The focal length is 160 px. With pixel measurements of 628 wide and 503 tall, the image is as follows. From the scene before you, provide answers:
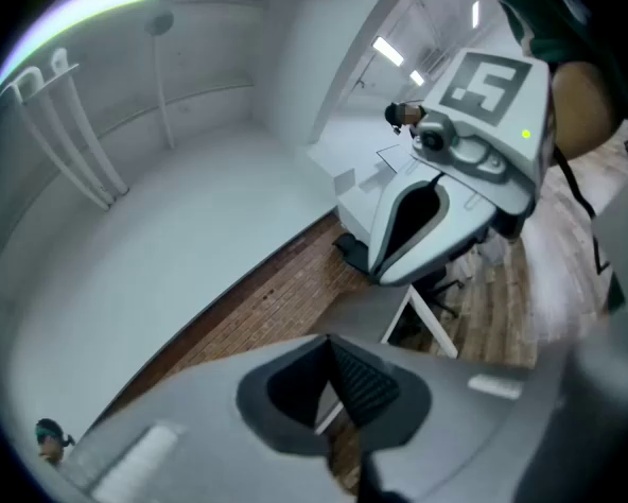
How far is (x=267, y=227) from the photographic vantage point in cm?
131.1

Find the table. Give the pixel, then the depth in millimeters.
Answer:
(405,302), 691 millimeters

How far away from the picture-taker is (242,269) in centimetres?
113.1

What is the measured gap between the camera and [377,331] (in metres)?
0.610

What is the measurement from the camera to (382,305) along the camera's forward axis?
75.6 centimetres

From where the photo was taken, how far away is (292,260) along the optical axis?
142.4 centimetres

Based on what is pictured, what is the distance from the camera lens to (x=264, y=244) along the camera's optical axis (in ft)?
4.110

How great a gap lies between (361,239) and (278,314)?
1132 mm

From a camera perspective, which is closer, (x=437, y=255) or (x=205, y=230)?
(x=437, y=255)

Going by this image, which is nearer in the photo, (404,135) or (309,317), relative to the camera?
(309,317)

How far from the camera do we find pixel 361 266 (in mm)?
1235

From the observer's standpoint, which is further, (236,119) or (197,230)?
(236,119)

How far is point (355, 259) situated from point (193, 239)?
50.78 inches

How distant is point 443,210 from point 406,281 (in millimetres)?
62

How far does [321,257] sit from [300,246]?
0.227m

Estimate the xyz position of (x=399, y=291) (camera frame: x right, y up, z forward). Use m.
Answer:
(0.430, -0.200, 0.736)

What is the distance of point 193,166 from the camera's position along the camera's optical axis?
4.160 feet

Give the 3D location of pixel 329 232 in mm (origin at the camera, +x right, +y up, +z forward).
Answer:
(160, 195, 1663)
